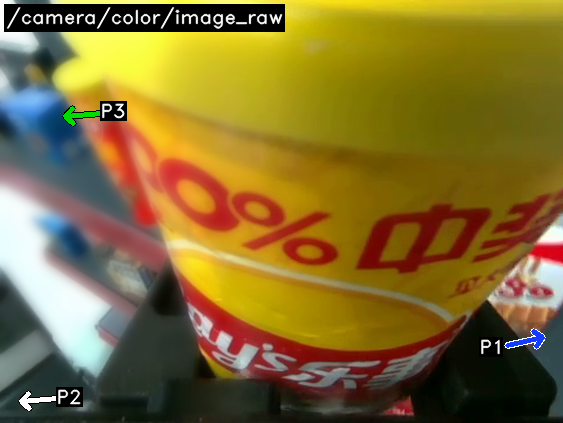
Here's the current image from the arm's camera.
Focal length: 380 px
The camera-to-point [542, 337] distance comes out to 13.5 inches.
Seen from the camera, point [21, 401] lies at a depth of 18.1 inches.
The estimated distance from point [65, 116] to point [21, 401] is 16.3 inches.
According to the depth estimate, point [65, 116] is 24.1 inches from the camera.
